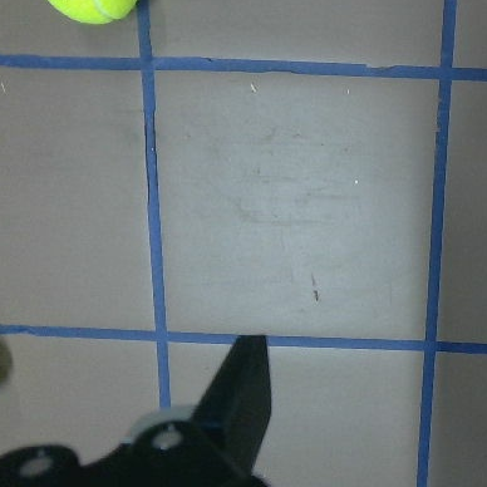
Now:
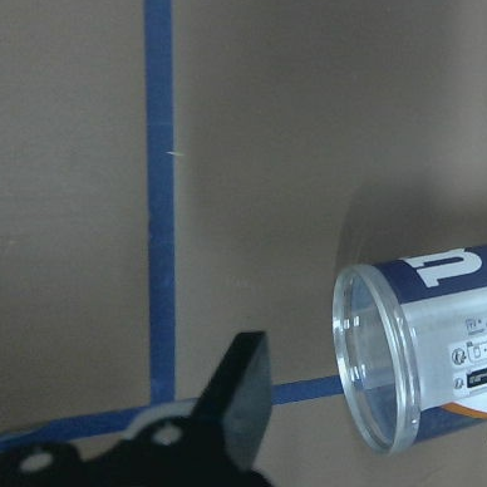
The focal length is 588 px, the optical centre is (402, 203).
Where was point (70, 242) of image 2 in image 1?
out of view
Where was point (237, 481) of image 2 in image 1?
on the gripper
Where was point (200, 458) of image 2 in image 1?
on the gripper
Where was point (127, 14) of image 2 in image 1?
out of view
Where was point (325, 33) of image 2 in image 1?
out of view
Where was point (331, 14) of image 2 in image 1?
out of view
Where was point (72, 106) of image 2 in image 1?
out of view
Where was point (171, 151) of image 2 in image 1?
out of view
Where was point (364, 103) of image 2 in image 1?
out of view
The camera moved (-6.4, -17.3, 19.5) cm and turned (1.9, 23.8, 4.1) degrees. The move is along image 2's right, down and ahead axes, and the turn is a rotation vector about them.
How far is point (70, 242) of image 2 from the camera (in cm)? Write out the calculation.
Same point in image 1: out of view, so can't triangulate
Depth by eye ≈ 22.4 cm
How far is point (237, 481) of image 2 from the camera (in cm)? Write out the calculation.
Same point in image 1: it moves with the camera, so can't triangulate
Depth by eye ≈ 8.1 cm
